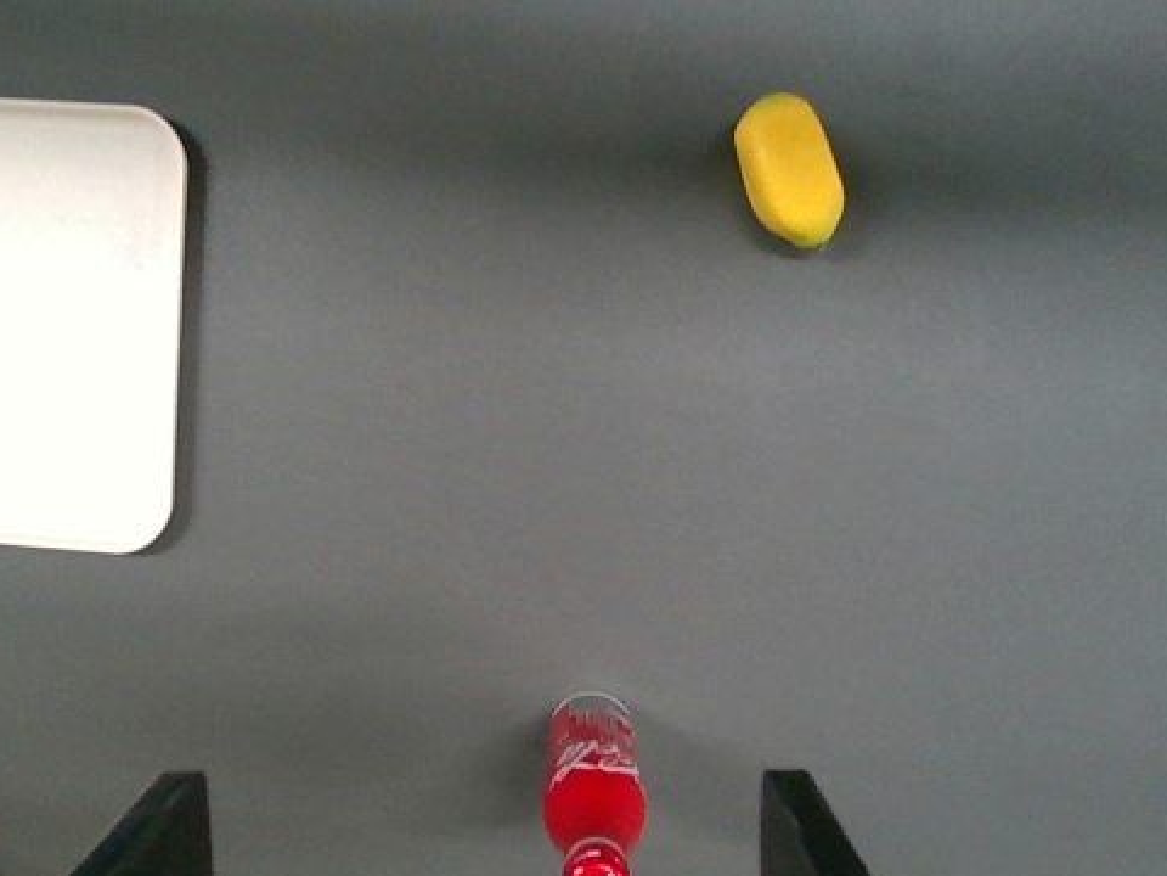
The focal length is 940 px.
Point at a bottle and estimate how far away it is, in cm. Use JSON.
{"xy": [596, 804], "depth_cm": 44.0}
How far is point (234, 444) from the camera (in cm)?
57.1
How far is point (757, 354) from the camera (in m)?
0.56
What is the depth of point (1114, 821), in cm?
57.2
